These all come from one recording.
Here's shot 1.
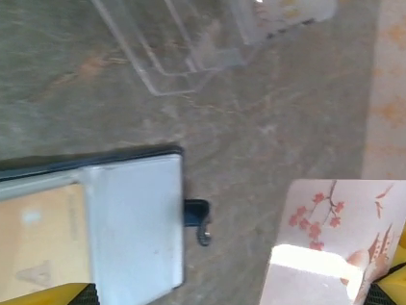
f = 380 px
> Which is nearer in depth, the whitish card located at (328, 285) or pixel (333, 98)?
the whitish card located at (328, 285)
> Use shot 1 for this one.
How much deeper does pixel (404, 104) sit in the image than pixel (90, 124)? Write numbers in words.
forty-three centimetres
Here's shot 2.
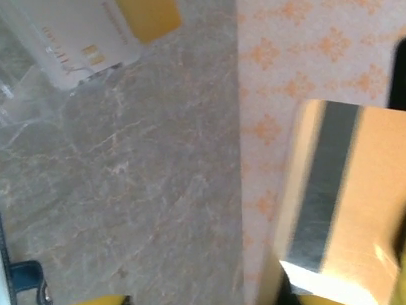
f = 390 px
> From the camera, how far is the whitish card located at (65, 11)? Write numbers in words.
twenty-one centimetres
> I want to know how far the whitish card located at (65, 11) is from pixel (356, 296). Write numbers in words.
twenty centimetres
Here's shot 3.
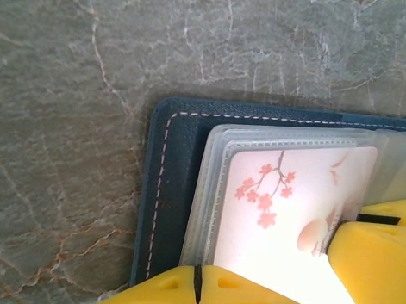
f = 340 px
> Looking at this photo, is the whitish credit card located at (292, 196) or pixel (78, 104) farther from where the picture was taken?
the whitish credit card located at (292, 196)
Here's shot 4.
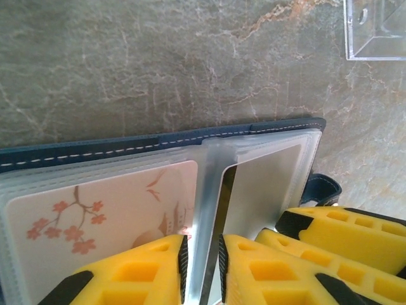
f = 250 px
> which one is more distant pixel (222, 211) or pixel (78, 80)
pixel (222, 211)
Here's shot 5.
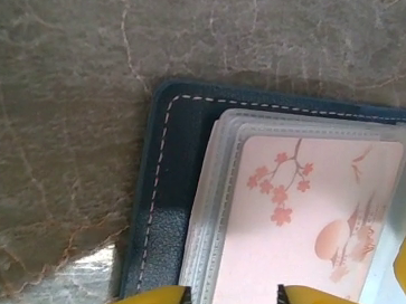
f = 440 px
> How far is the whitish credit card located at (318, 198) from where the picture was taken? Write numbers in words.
twelve centimetres
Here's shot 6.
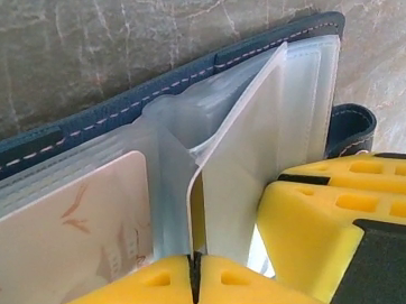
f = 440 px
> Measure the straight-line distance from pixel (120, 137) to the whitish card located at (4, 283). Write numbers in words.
three centimetres
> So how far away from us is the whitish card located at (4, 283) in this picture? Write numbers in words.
seven centimetres
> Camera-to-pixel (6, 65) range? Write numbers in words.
seven centimetres
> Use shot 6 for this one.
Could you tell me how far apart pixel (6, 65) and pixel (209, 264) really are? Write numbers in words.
five centimetres
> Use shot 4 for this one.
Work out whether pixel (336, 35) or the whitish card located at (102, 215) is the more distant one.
pixel (336, 35)
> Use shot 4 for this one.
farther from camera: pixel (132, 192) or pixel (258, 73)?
pixel (258, 73)
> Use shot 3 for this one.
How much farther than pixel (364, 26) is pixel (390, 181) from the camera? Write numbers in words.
two centimetres
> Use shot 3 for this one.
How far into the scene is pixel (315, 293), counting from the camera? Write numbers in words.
twelve centimetres
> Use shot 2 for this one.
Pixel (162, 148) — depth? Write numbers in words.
forty-five centimetres
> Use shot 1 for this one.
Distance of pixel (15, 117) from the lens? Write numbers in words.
eighteen centimetres
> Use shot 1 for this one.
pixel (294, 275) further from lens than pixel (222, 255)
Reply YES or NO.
NO
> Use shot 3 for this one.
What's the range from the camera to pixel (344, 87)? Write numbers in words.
ten centimetres
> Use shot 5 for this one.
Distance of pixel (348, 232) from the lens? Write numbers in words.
thirteen centimetres
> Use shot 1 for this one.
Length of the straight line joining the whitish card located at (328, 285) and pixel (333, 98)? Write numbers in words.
forty-three centimetres
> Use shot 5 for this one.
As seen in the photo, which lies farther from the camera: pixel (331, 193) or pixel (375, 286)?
pixel (375, 286)
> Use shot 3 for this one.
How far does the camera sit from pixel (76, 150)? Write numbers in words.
seven centimetres
